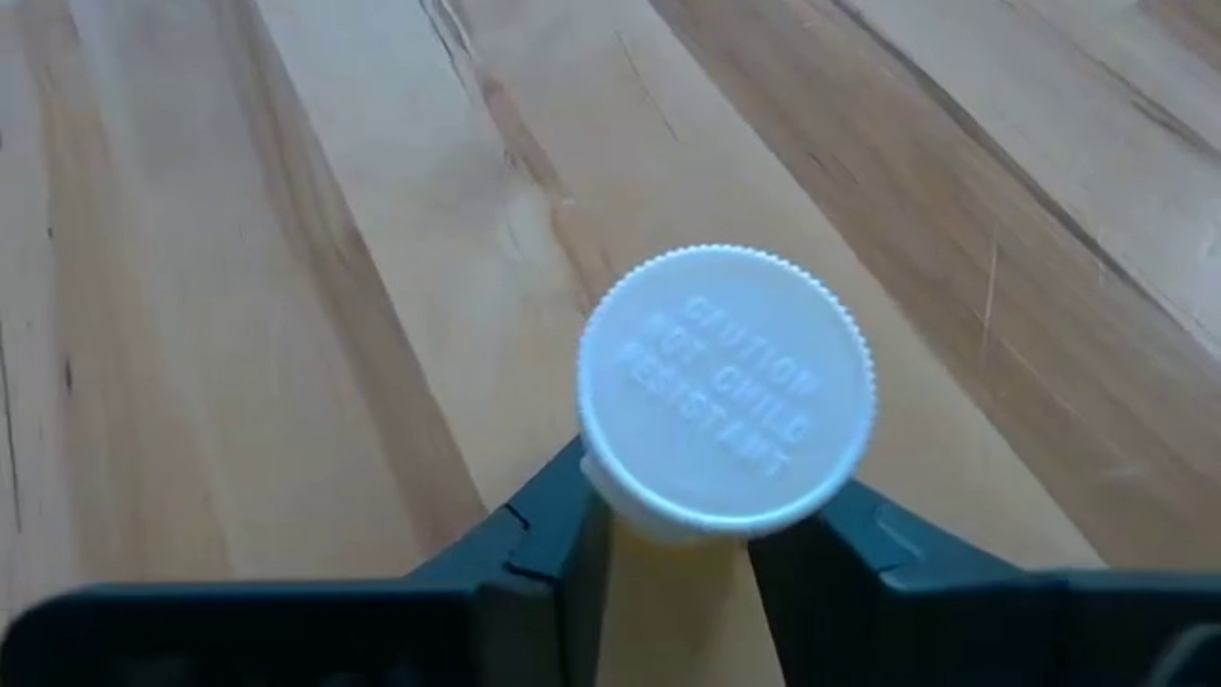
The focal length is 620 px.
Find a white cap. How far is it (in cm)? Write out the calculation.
Pixel: (727, 399)
Opposite edges: (579, 401), (872, 380)
Apparent span = √((872 - 579)² + (401 - 380)²) = 294 px
Actual span ≈ 2.8 cm
Depth = focal length · actual span / apparent span = 620 · 2.8 / 294 = 5.9 cm
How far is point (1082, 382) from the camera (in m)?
0.12
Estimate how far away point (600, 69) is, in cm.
15.0
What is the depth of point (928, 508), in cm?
11.2
